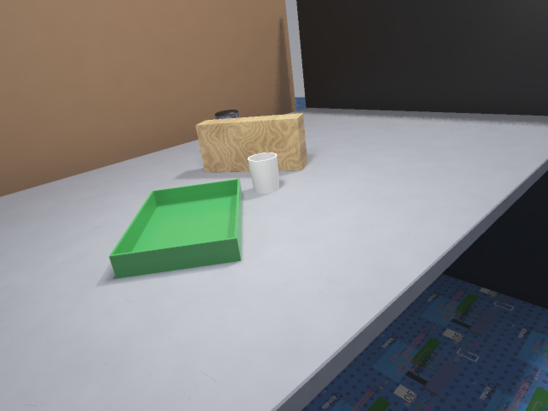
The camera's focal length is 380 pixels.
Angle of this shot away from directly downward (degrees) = 67
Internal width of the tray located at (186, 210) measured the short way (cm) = 17.4
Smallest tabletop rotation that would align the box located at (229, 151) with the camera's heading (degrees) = 70
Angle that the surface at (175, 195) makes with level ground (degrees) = 90
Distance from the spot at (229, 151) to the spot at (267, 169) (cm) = 20.6
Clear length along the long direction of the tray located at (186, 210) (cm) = 26.1
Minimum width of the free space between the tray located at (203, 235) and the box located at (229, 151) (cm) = 15.4
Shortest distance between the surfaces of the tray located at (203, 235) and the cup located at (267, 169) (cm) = 2.5
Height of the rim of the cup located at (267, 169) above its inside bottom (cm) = 6.6
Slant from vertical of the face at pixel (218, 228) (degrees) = 90
